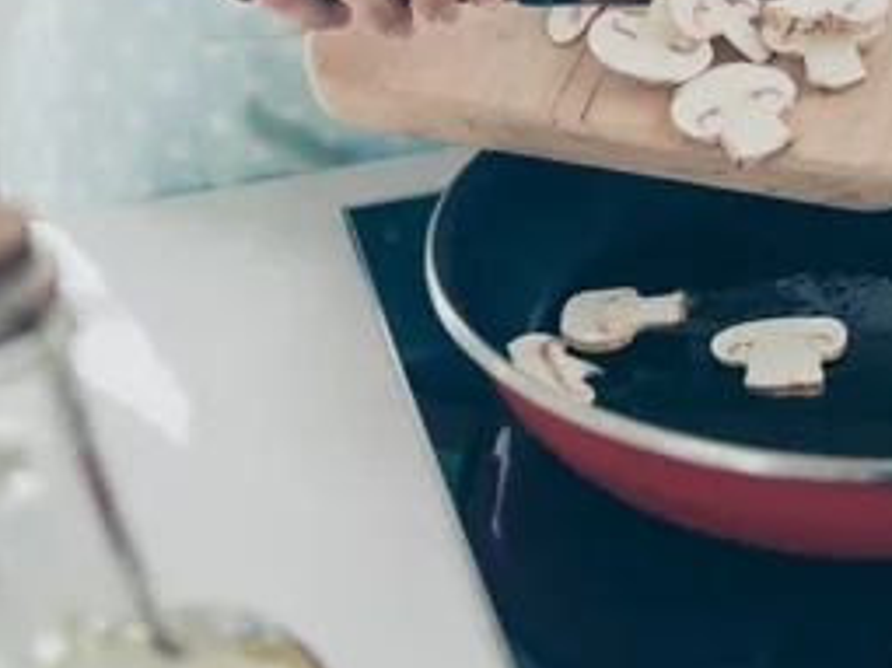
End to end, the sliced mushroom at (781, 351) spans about 4.5 centimeters.
